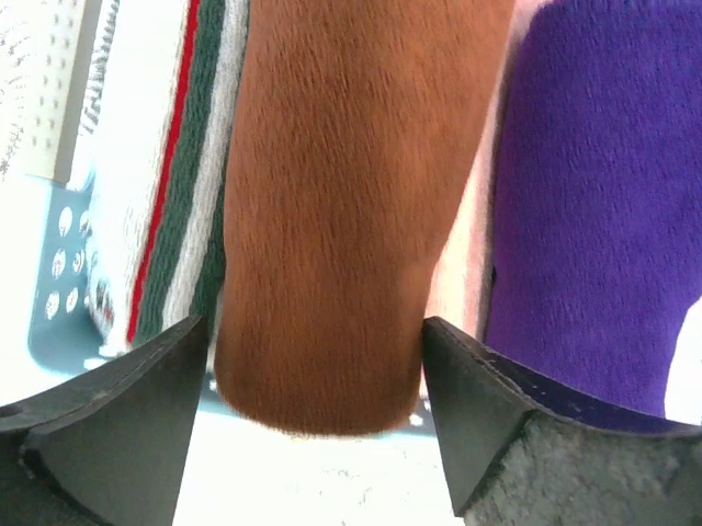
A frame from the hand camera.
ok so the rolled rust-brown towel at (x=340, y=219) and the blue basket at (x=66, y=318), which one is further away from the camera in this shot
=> The blue basket is the more distant one.
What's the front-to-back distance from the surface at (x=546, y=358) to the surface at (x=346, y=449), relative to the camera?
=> My estimate is 3.7 inches.
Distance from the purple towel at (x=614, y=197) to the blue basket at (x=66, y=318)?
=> Close to 7.0 inches.
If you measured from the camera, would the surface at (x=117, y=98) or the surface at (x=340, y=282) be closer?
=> The surface at (x=340, y=282) is nearer the lens.
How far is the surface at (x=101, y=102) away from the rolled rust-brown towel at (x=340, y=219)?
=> Close to 3.7 inches.
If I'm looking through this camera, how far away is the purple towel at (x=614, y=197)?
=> It's about 5.8 inches away.
